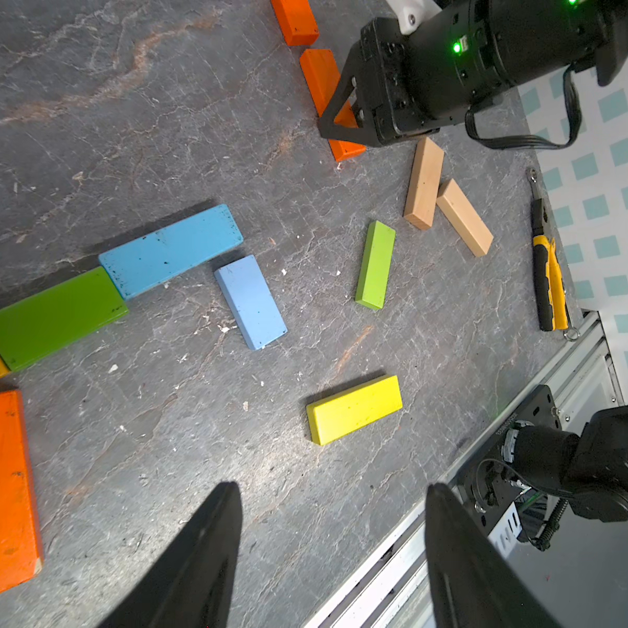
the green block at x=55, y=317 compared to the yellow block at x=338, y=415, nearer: The green block
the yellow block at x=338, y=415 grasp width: 3 centimetres
